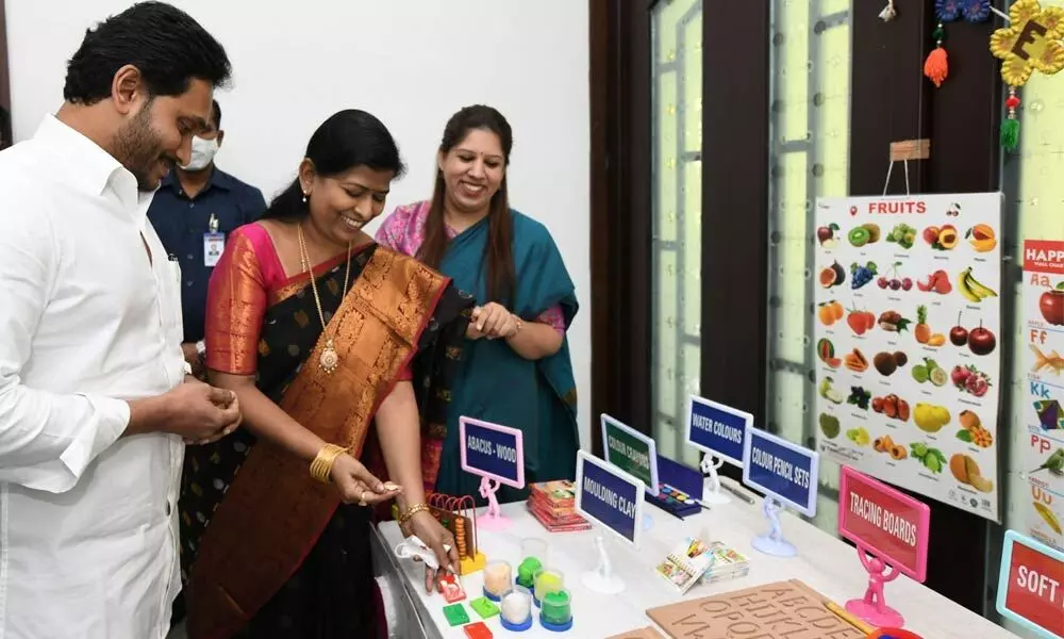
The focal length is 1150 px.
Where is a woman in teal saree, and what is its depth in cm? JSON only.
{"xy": [504, 300], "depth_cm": 267.7}
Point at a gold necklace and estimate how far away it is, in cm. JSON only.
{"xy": [305, 262], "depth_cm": 230.0}
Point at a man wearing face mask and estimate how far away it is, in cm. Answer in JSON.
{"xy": [201, 226], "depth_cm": 320.0}
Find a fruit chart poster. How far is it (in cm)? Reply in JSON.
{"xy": [912, 343], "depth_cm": 243.6}
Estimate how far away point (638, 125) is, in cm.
357.3
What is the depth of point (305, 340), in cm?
227.9
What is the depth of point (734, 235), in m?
3.007
